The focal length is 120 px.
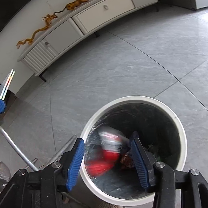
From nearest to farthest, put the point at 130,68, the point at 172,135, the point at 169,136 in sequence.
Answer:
the point at 172,135 → the point at 169,136 → the point at 130,68

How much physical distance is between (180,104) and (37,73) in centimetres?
125.9

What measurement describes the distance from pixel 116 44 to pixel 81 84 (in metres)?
0.443

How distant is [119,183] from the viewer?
0.908ft

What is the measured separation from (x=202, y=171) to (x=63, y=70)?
4.143ft

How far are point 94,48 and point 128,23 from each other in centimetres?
48.3

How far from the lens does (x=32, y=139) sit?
84.8 centimetres

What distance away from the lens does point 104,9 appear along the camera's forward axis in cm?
89.9

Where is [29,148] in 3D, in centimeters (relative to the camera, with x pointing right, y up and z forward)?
(-61.3, -35.1, 81.7)

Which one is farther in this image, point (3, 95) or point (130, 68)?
point (130, 68)

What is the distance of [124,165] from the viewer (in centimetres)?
37.8

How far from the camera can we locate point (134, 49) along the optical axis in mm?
809

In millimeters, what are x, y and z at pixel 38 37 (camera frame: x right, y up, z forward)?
(-596, 607, 884)

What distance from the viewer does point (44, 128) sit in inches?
32.55

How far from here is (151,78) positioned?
62.1 cm

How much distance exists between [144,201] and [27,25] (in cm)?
154.2

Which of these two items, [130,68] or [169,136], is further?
[130,68]

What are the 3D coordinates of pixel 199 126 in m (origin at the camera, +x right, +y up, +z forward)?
(0.394, -0.088, 0.386)

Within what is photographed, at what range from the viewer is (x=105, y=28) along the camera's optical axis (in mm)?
1232

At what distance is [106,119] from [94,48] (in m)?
0.929

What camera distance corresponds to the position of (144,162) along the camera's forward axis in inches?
3.09

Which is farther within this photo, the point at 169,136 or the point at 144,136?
the point at 144,136

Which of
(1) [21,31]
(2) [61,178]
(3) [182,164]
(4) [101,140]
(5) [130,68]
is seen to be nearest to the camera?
(2) [61,178]
